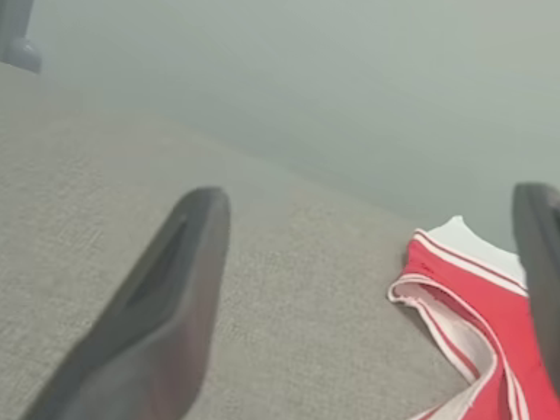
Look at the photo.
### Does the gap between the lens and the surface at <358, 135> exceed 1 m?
no

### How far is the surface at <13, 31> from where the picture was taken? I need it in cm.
~78.2 cm

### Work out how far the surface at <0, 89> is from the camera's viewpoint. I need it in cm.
~46.4 cm

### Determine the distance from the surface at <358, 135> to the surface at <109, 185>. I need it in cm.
~40.3 cm

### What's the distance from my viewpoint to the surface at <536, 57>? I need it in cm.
~67.1 cm

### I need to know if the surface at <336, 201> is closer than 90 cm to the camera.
yes

